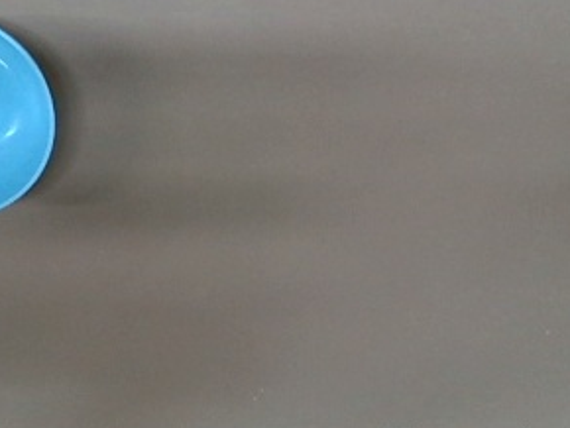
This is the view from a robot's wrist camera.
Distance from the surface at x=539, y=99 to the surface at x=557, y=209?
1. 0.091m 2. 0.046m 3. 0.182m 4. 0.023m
1.
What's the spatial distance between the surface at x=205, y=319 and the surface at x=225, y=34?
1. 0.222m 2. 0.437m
1.
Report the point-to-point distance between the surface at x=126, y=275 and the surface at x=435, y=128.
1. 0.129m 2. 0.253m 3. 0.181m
2.
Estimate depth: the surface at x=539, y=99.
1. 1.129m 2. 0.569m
2.
